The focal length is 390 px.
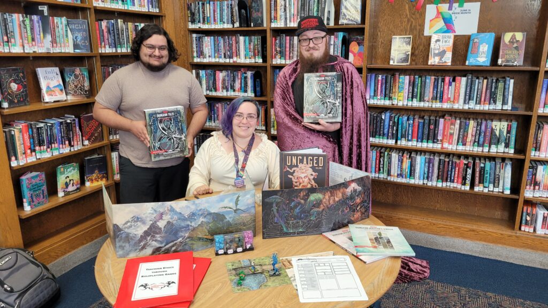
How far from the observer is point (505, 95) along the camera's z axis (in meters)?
3.01

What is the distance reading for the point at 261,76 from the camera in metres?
3.97

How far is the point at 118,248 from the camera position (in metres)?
1.60

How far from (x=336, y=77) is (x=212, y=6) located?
190 cm

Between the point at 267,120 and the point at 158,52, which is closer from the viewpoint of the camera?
the point at 158,52

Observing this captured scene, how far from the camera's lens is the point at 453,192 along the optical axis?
3.55 meters

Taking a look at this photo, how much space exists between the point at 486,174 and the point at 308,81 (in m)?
1.74

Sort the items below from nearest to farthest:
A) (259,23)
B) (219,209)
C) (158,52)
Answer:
(219,209), (158,52), (259,23)

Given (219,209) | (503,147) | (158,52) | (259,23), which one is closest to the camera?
(219,209)

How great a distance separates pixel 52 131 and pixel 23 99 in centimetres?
30

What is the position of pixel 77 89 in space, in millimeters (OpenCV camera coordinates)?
(-1581, -520, 3129)

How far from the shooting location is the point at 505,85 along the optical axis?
3.00 metres

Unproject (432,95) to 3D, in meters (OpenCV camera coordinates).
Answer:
(1.32, -0.48, 3.22)

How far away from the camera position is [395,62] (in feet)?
10.8

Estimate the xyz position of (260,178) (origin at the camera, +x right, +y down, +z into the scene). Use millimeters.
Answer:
(-80, 152, 2365)

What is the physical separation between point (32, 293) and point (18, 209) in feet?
2.34

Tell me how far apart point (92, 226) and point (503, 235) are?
340cm

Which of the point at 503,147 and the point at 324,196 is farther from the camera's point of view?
the point at 503,147

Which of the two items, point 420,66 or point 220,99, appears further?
point 220,99

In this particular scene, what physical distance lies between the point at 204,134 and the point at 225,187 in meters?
1.92

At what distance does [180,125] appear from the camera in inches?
100

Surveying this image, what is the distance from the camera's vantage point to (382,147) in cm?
357

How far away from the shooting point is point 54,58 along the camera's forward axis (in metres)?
3.09
